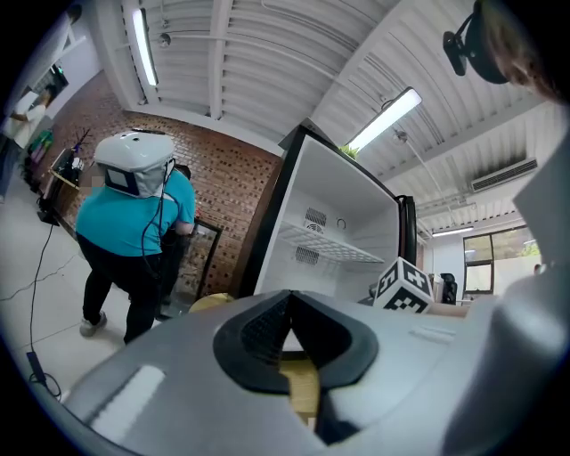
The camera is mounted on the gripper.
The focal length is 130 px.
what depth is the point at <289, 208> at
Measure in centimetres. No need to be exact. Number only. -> 45
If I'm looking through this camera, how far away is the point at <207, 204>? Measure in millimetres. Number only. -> 1582
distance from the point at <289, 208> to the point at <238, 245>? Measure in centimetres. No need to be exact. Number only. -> 137
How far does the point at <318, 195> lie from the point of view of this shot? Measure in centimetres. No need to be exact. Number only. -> 47
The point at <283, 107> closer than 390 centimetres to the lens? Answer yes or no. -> Yes
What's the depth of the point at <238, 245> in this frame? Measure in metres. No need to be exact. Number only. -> 1.63
